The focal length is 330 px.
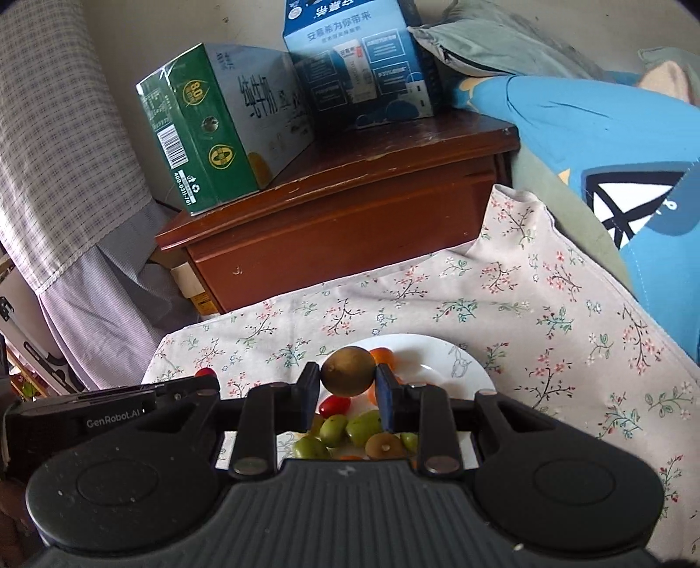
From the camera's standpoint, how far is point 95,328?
0.539m

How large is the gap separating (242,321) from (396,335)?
240 mm

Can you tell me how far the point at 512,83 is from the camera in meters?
0.286

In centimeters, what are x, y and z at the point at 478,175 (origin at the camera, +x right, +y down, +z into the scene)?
(16.3, -14.5, 35.9)

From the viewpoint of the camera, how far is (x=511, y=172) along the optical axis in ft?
1.189

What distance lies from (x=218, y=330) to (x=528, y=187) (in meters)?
0.468

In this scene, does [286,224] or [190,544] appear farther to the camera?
[286,224]

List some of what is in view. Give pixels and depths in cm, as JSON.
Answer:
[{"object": "brown kiwi-like fruit", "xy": [348, 371], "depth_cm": 13.9}, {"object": "red tomato", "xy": [334, 405], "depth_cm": 28.2}]

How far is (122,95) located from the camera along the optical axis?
574 mm

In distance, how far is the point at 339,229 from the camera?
0.407 m

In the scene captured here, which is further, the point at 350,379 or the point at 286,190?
the point at 286,190

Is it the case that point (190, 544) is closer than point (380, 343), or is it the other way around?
point (190, 544)

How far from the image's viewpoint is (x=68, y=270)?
472 millimetres

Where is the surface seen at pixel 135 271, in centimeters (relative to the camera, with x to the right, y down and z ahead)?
(-41.1, -4.4, 54.3)

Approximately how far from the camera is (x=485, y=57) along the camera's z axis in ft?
1.068

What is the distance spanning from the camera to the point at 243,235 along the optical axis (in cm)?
41.1

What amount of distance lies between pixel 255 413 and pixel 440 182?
36.0 cm

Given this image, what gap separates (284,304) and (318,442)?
240 millimetres
